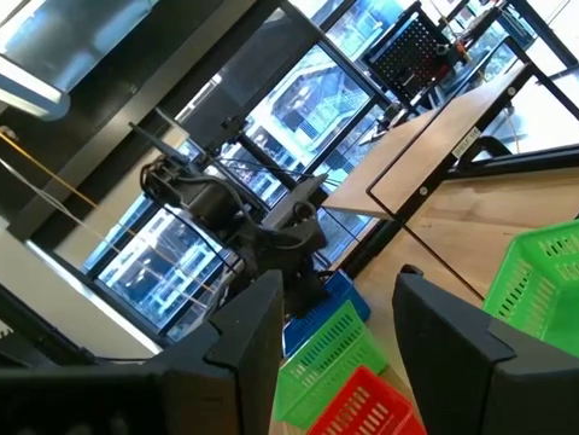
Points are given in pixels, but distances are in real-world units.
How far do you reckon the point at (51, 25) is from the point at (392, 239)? Straight line: 9.4 feet.
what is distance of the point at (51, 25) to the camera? Somewhere near 8.5 feet.
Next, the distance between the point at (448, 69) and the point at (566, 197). Around 7.9 feet.
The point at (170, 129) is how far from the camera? Roughly 10.9 feet from the viewpoint.
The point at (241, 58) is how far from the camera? That's 10.7 feet.
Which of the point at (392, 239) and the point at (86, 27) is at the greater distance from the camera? The point at (86, 27) is farther.
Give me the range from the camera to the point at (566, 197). It's roughly 1.4 feet from the lens.
